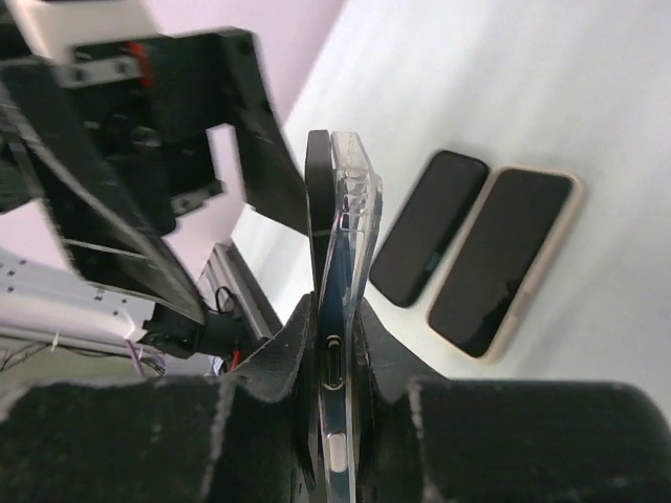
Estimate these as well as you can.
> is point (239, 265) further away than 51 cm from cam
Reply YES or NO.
YES.
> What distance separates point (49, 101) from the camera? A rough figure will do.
Roughly 16 cm.
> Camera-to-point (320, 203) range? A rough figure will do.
Roughly 11 cm.
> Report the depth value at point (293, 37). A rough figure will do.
Roughly 79 cm.
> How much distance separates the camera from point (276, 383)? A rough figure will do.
Roughly 7 cm.
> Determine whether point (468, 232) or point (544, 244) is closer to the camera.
Point (544, 244).
